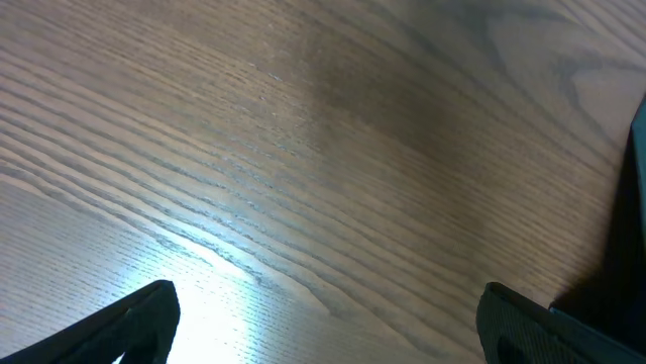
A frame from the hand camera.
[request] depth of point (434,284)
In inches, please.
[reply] Around 10.2 in.
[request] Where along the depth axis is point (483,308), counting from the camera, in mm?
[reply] 92 mm from the camera.
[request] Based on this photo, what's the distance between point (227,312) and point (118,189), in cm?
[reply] Around 11.9 cm.
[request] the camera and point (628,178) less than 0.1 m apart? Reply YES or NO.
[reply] NO
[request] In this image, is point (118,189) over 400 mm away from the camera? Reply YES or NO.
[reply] NO
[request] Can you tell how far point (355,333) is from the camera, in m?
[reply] Around 0.256 m.
